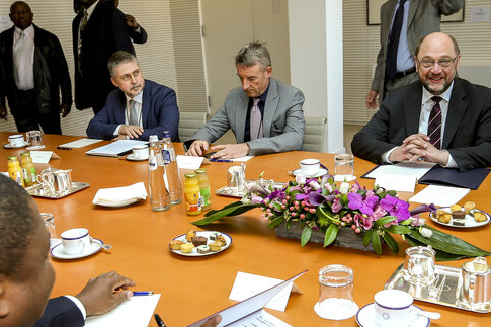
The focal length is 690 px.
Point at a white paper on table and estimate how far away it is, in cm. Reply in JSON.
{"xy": [119, 322], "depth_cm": 146.0}
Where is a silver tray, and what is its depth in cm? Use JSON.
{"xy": [442, 288], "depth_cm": 146.6}
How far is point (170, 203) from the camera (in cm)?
214.8
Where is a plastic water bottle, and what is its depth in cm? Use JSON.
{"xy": [157, 176], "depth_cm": 206.7}
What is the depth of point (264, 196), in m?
1.794
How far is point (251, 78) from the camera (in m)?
2.905
